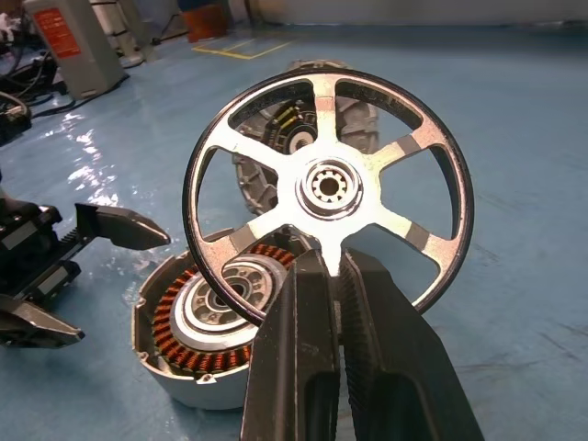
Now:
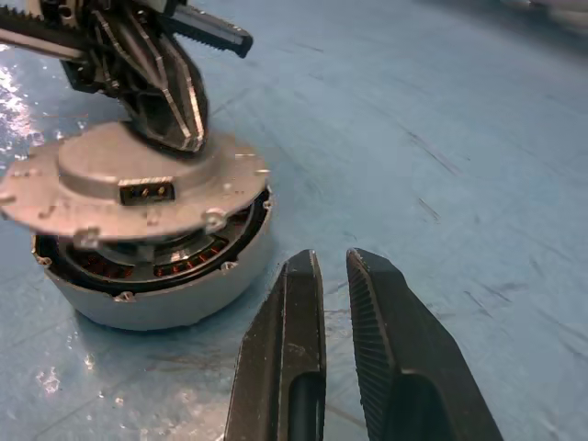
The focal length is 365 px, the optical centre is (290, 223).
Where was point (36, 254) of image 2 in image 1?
[135, 350]
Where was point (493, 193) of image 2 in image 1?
[557, 222]
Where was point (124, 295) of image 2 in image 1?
[205, 377]
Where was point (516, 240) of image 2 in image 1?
out of view
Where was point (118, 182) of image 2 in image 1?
moved
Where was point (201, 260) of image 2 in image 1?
hidden
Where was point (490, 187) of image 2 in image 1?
[552, 217]
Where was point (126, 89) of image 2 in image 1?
moved
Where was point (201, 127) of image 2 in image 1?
moved
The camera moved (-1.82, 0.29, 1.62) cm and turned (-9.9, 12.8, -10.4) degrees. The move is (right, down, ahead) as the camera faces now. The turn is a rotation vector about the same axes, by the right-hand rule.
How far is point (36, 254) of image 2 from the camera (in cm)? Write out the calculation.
Same point in image 1: (135, 350)
Lens distortion: small
Corrected for the turn = (135, 350) rotated by (9.9, -12.8, 10.4) degrees = (18, 255)
Parallax in x = 18 - 36 = -18 px
Pixels from centre = 18 - 290 = -272 px
Depth = (focal length * move right - pixels from centre * move ahead) / parallax = (365 * (-1.82) - (-272) * 1.62) / (-18) = (-664.3 - (-440.64)) / (-18) = -223.66 / (-18) = 12.4 cm
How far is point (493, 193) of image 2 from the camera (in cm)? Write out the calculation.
Same point in image 1: (557, 222)
Lens distortion: small
Corrected for the turn = (557, 222) rotated by (9.9, -12.8, 10.4) degrees = (451, 198)
Parallax in x = 451 - 493 = -42 px
Pixels from centre = 451 - 290 = 161 px
Depth = (focal length * move right - pixels from centre * move ahead) / parallax = (365 * (-1.82) - 161 * 1.62) / (-42) = (-664.3 - 260.82) / (-42) = -925.12 / (-42) = 22.0 cm
